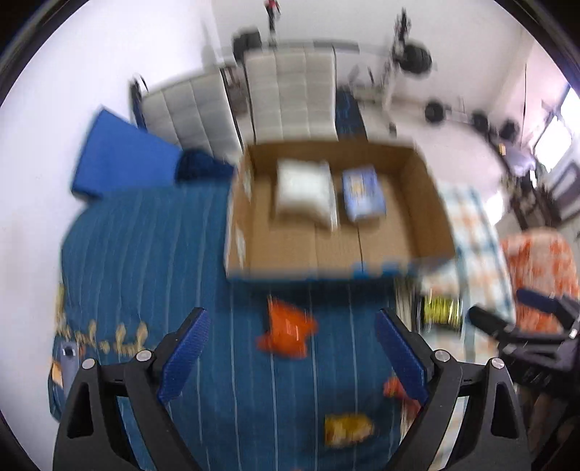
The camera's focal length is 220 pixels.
Estimate the distance between the camera and the spot at (452, 217). [cm] No need to be exact. 41
Of the two, the spot at (360, 59) and the spot at (214, 82), which is closest to the camera? spot at (214, 82)
Depth reading at the spot at (303, 151) (cm)? No need to be exact. 39
Tell me how far it is between the spot at (214, 82) and the spot at (303, 151). [cm] No need to be exact. 57
How far is the spot at (268, 362) from where the picture was taken (cm)? No need to be exact. 32
